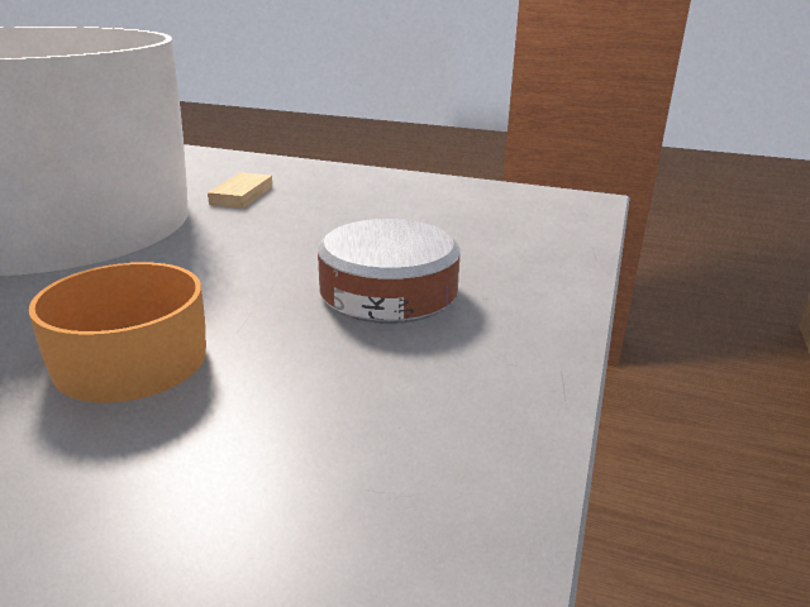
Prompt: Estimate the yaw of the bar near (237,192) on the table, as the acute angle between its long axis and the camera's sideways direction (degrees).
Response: 77

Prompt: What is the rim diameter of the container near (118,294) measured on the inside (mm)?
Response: 72

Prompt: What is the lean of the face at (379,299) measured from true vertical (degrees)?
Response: 0

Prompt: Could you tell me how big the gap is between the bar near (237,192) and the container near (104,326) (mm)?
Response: 196

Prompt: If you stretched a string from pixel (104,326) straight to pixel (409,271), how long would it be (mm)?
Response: 167

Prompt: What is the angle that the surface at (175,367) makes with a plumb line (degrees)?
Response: 5

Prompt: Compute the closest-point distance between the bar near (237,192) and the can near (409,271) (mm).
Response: 153

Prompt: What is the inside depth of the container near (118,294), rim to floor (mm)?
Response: 35

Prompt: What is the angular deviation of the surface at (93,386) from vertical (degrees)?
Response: 5

